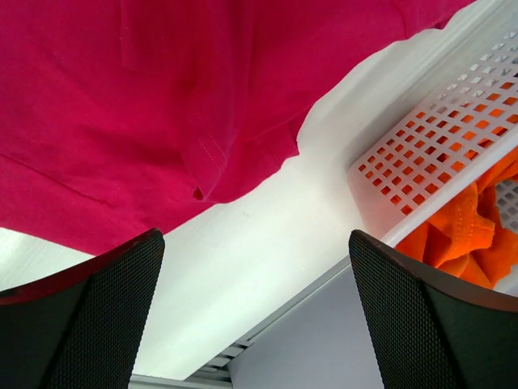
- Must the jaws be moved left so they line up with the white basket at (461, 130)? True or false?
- False.
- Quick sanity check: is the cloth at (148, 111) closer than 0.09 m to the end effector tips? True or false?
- False.
